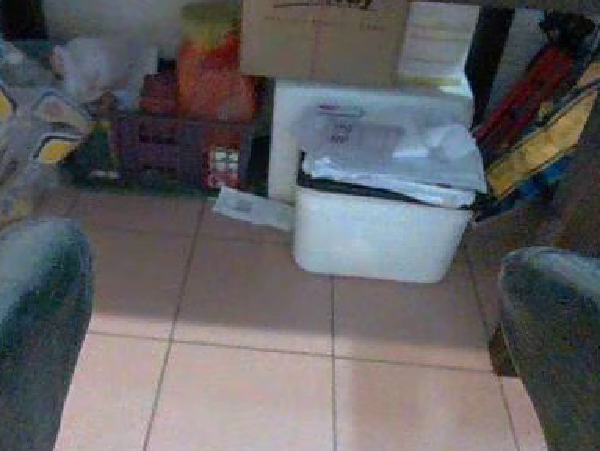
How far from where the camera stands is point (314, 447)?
94.8cm

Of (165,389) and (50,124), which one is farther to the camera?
(50,124)

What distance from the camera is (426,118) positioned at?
1180 mm

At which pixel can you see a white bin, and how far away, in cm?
(379, 213), 110.3 cm

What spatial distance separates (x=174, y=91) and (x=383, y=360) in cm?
66.4

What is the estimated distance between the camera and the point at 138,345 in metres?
1.05

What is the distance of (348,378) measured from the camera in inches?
41.11

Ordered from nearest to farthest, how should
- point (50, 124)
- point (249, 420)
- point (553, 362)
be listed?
point (553, 362) < point (249, 420) < point (50, 124)

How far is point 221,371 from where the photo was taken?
1030 mm

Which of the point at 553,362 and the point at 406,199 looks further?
the point at 406,199

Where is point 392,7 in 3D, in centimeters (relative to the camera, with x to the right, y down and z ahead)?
(16.2, -38.5, 113.3)

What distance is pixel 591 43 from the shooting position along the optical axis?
1367 mm

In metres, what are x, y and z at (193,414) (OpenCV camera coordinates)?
(-0.163, 0.288, 0.967)

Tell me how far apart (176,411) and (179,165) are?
557 mm

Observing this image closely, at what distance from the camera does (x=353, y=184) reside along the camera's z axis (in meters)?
1.06

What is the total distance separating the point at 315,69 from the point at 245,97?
0.16 m

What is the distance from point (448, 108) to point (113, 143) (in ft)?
2.22

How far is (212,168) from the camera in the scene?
52.84 inches
